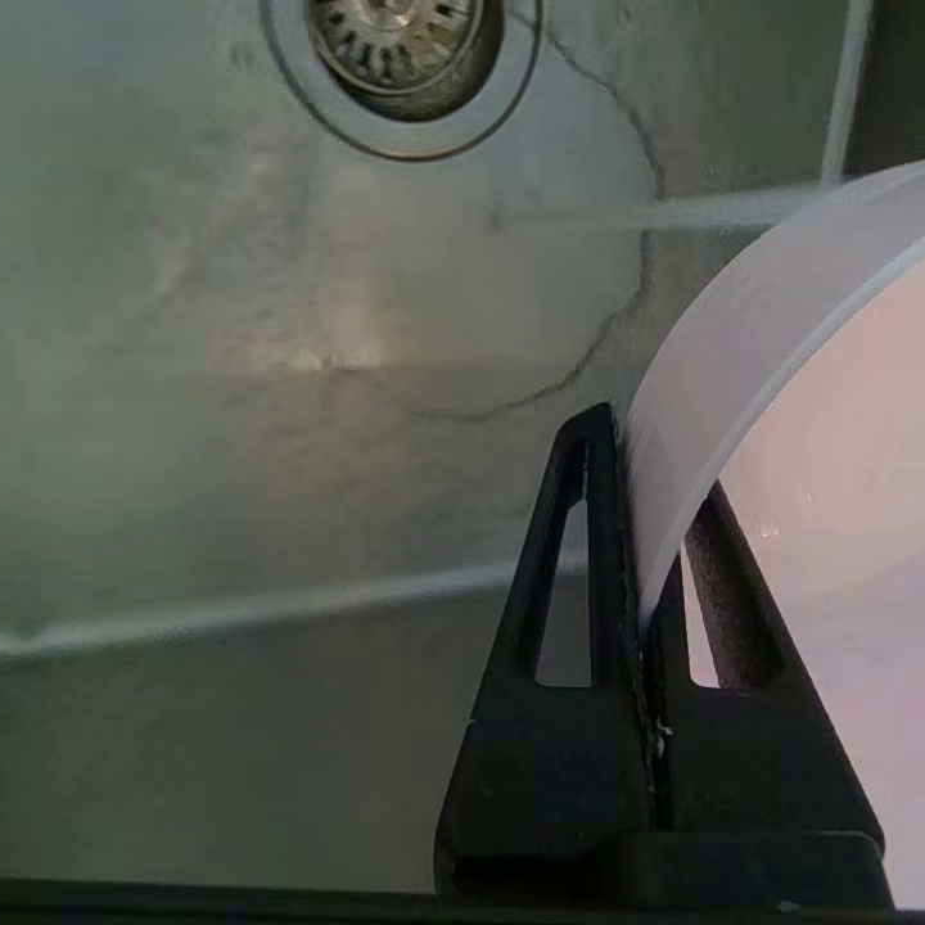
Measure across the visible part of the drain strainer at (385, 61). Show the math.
Actual span ~ 7.4 cm
Endpoints: (321, 61), (493, 61)
Span in the image = 493 - 321 = 172 px
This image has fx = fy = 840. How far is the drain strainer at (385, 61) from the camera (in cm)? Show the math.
Distance from the camera = focal length * actual span / span in the image = 840 * 7.4 / 172 = 36.1 cm
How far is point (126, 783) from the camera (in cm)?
31.7
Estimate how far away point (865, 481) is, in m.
0.178
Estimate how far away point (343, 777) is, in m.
0.336
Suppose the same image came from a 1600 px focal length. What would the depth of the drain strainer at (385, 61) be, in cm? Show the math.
Distance from the camera = focal length * actual span / span in the image = 1600 * 7.4 / 172 = 68.8 cm
